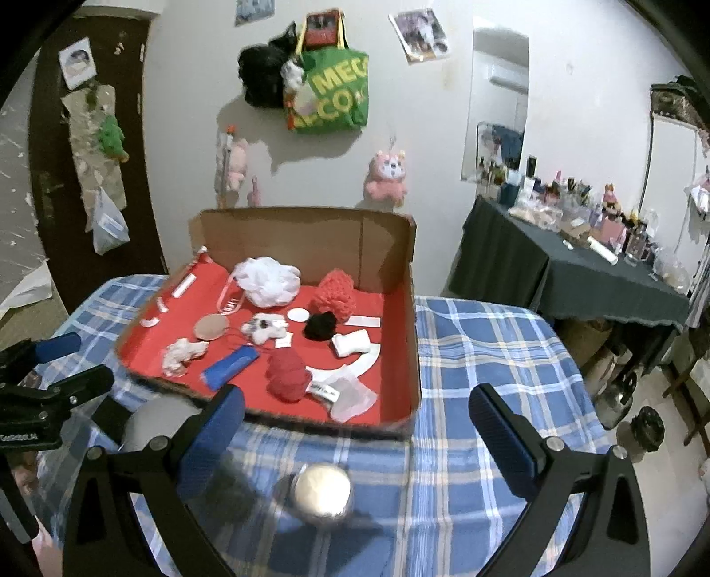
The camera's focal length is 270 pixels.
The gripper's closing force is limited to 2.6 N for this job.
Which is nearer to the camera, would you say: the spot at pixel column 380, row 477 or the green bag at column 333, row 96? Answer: the spot at pixel column 380, row 477
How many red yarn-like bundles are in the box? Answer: Two bundles
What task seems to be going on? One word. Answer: Sorting
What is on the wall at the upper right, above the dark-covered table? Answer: It is a mirror.
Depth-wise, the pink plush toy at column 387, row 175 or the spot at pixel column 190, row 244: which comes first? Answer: the pink plush toy at column 387, row 175
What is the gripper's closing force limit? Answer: The closing force limit is 2.6 N.
